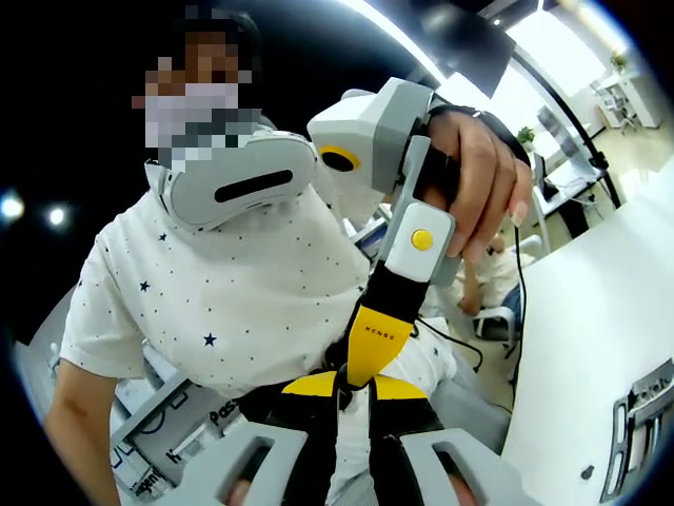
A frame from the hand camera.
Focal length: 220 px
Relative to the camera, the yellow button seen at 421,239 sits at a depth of 79mm.
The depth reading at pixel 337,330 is 220mm.
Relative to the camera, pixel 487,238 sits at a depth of 99mm.
